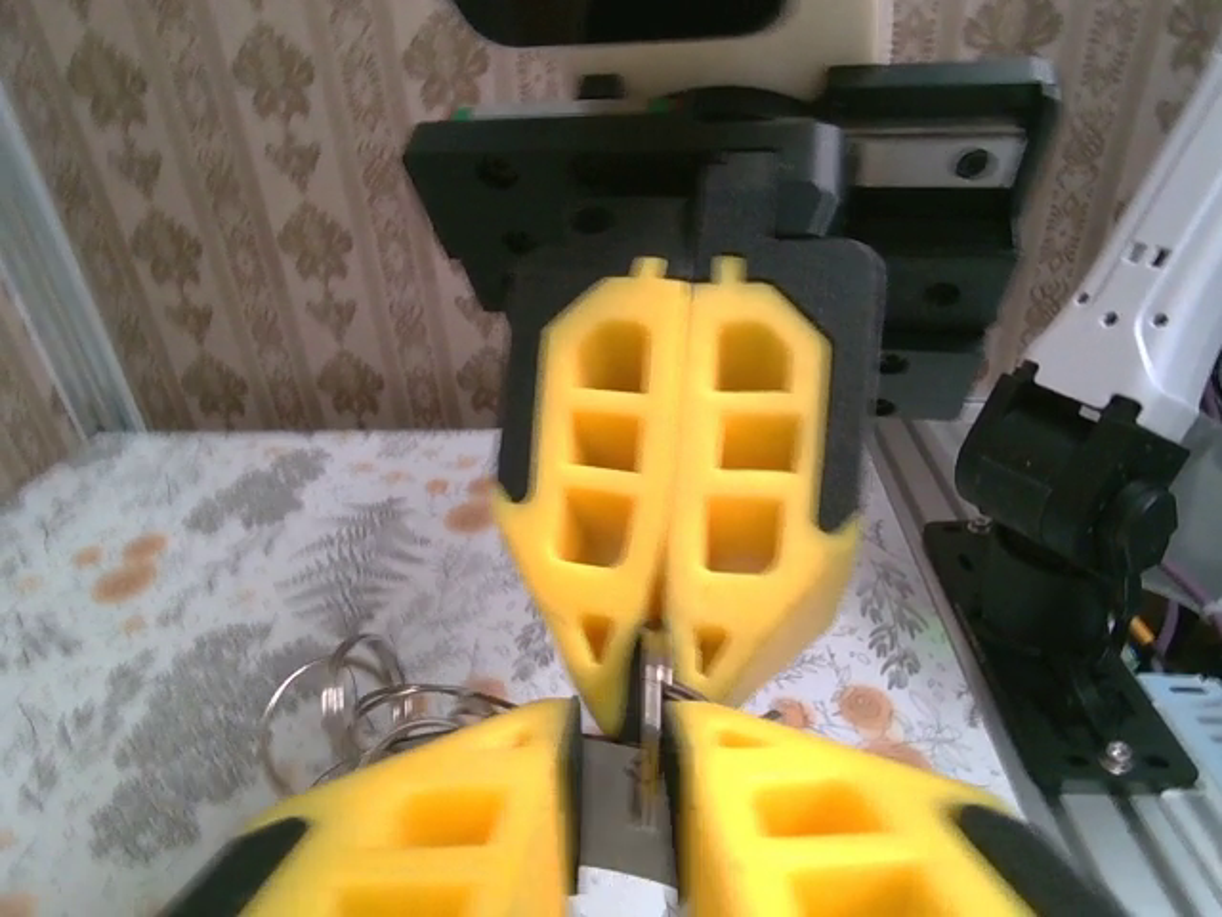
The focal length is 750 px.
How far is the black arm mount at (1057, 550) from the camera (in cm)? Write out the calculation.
Physical size: about 18.0 cm
Opposite edges: (1053, 391), (1065, 788)
Apparent size = sqrt((1065 - 1053)^2 + (788 - 391)^2) = 397 px
Depth = focal length * physical size / apparent size = 750 * 18.0 / 397 = 34.0 cm
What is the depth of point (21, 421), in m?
0.667
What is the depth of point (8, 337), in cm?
65.5
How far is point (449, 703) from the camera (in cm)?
40.0
